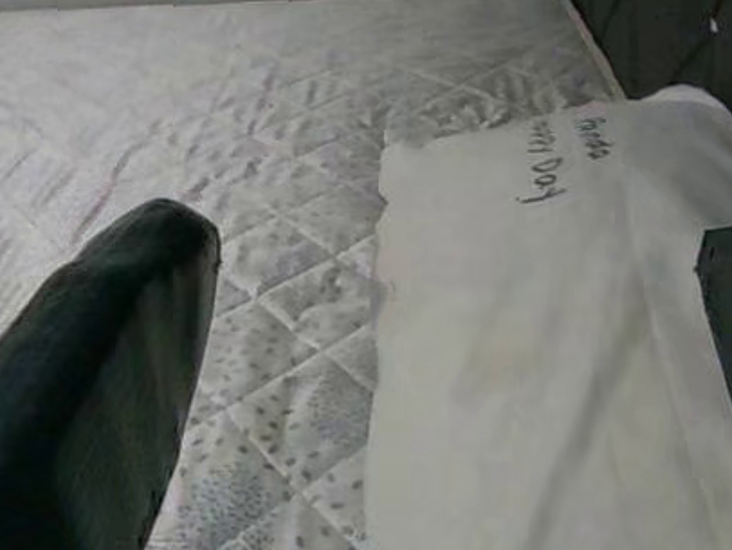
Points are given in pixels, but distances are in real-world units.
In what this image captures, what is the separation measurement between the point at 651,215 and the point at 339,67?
74.2 cm

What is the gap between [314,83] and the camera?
1.065 metres

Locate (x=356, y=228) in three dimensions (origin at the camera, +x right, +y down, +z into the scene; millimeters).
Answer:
(-10, -51, 777)

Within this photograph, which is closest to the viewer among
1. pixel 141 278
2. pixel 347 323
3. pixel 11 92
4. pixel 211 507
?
pixel 141 278

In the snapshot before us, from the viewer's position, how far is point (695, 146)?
0.529m

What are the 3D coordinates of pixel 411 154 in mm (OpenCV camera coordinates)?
(46, -121, 722)

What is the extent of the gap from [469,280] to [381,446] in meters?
0.117

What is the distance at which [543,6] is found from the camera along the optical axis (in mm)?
1227

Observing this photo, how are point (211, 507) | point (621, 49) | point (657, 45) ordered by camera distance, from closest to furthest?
point (211, 507) → point (657, 45) → point (621, 49)

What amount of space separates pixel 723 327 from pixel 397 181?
0.621 meters

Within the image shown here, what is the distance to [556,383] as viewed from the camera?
1.261ft

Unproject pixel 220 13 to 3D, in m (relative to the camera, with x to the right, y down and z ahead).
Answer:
(-0.269, -0.486, 1.340)

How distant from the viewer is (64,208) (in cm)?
84.8

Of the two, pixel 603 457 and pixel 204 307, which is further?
pixel 603 457

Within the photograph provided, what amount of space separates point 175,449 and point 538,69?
40.91 inches

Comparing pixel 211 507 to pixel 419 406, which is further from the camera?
pixel 211 507

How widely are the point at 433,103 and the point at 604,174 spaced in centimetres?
51.5

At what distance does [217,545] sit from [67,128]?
694mm

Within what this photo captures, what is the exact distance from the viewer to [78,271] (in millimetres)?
79

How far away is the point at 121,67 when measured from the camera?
3.831 feet

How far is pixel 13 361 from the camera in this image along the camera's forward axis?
66 mm

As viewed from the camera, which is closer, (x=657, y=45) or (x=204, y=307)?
(x=204, y=307)

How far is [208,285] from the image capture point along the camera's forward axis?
101mm
